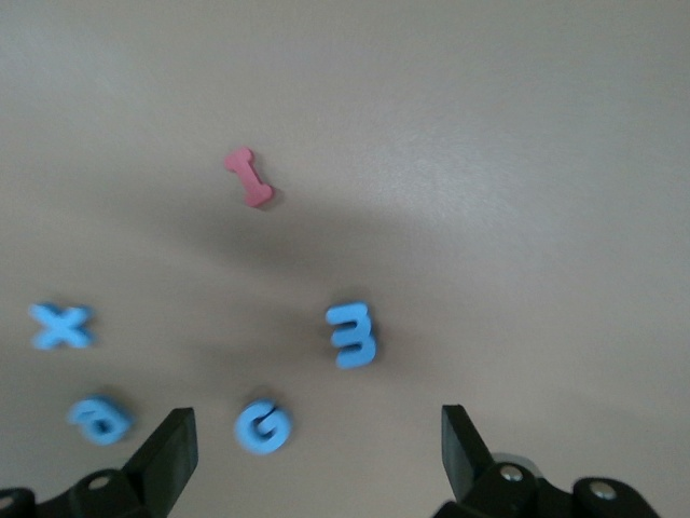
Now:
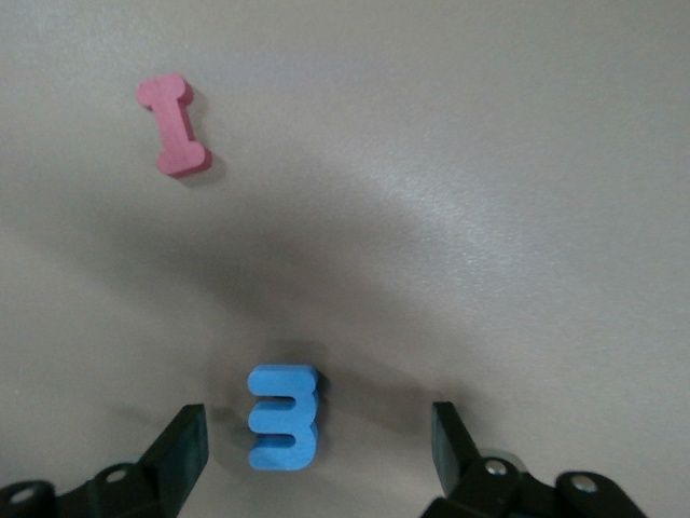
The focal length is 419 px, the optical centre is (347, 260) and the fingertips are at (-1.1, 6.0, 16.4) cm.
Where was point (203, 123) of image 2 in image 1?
[265, 171]
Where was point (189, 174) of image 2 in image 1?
[263, 203]
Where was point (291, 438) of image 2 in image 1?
[359, 346]
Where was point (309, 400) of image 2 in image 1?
[367, 319]
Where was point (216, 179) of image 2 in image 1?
[280, 202]
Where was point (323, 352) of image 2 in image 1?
[369, 293]
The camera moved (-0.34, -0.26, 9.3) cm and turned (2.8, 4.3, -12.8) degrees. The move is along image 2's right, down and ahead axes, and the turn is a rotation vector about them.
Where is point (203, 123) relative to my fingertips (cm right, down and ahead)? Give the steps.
Same point in image 1: (265, 171)
Lens distortion: small
Corrected for the turn = (265, 171) rotated by (-2.8, -4.3, 12.8) degrees = (253, 171)
Shift in x = 253 − 203 = 50 px
Pixels from centre = 253 − 347 = -94 px
Depth = (focal length × move right − pixels from centre × move ahead) ÷ shift = (419 × (-0.34) − (-94) × 9.3) ÷ 50 = (-142.46 − (-874.2)) ÷ 50 = 731.74 ÷ 50 = 14.6 cm
Right of the camera = (x − centre x) × depth ÷ focal length = (203 − 347) × 14.6 ÷ 419 = -5.0 cm
Down from the camera = (y − centre y) × depth ÷ focal length = (123 − 260) × 14.6 ÷ 419 = -4.8 cm
Offset = (right, down, depth) − fingertips = (-5.0, -4.8, 14.6) − (-1.1, 6.0, 16.4) = (-3.9, -10.8, -1.8) cm
Between the fingers? no
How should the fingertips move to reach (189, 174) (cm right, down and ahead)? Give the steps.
Same point in image 1: (263, 203)
Lens distortion: small
Corrected for the turn = (263, 203) rotated by (-2.8, -4.3, 12.8) degrees = (243, 202)
Shift in x = 243 − 189 = 54 px
Pixels from centre = 243 − 347 = -104 px
Depth = (focal length × move right − pixels from centre × move ahead) ÷ shift = (419 × (-0.34) − (-104) × 9.3) ÷ 54 = (-142.46 − (-967.2)) ÷ 54 = 824.74 ÷ 54 = 15.3 cm
Right of the camera = (x − centre x) × depth ÷ focal length = (189 − 347) × 15.3 ÷ 419 = -5.8 cm
Down from the camera = (y − centre y) × depth ÷ focal length = (174 − 260) × 15.3 ÷ 419 = -3.1 cm
Offset = (right, down, depth) − fingertips = (-5.8, -3.1, 15.3) − (-1.1, 6.0, 16.4) = (-4.7, -9.1, -1.1) cm
Between the fingers? no
